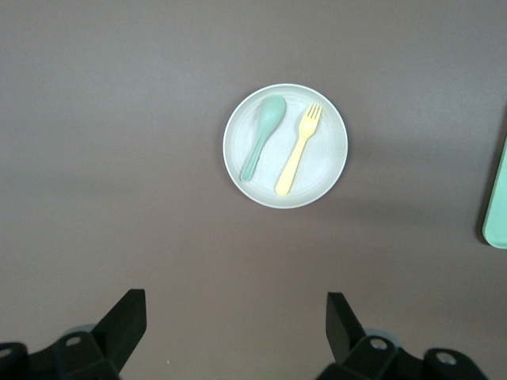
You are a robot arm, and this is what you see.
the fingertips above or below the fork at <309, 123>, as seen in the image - Below
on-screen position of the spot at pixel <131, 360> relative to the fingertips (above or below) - Below
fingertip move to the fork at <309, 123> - Right: 9 cm, then up: 15 cm, then forward: 34 cm
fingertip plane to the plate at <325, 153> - 36 cm
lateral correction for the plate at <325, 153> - Right
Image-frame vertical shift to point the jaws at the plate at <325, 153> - Up
